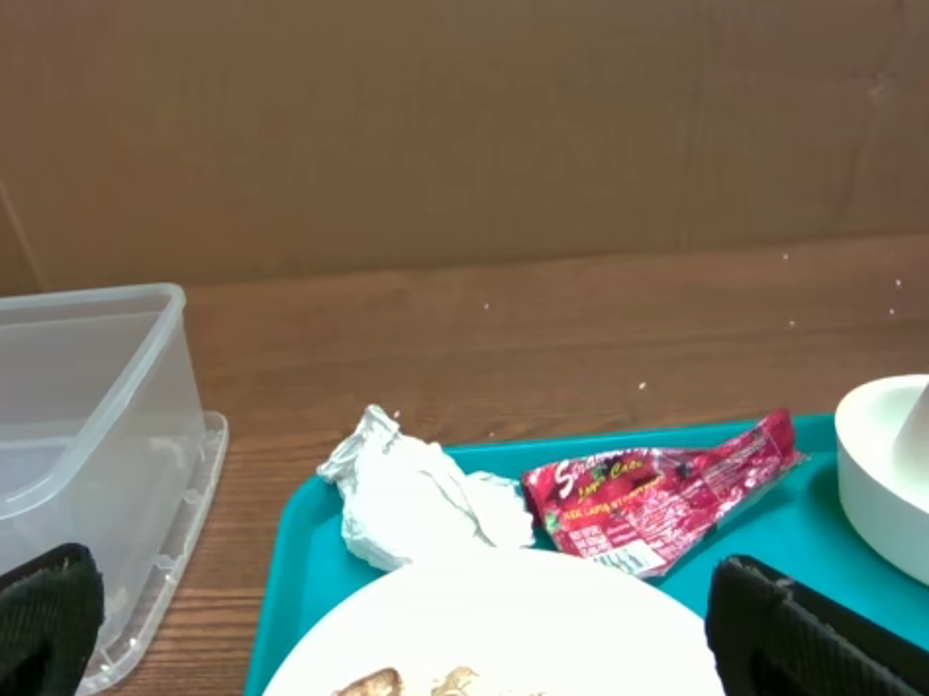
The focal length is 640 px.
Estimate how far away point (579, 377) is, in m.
0.43
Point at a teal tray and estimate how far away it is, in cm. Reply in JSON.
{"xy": [790, 530], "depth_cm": 29.9}
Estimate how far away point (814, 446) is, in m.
0.34
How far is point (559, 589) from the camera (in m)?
0.26
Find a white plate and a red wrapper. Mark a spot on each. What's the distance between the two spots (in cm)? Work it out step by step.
White plate: pixel (543, 618), depth ≈ 25.5 cm
Red wrapper: pixel (630, 506), depth ≈ 30.3 cm
Gap across the image ≈ 6.1 cm
Depth gap = 30.3 - 25.5 = 4.8 cm
Distance = sqrt(gap across the image^2 + depth gap^2) = sqrt(6.1^2 + 4.8^2) = 7.8 cm
